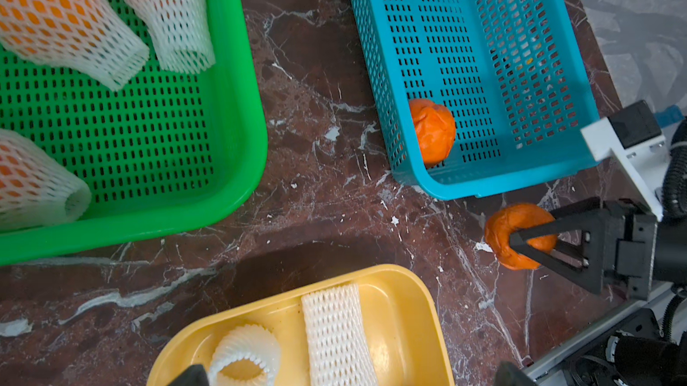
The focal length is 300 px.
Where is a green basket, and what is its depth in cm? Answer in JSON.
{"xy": [165, 144], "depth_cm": 29.5}
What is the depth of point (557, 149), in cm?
37.6
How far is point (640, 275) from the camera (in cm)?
23.4
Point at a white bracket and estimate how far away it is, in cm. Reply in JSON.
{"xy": [645, 161], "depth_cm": 24.7}
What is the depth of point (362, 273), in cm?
26.8
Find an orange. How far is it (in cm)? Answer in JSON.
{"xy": [435, 126], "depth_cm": 31.5}
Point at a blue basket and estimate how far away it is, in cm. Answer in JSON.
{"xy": [467, 37], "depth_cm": 45.1}
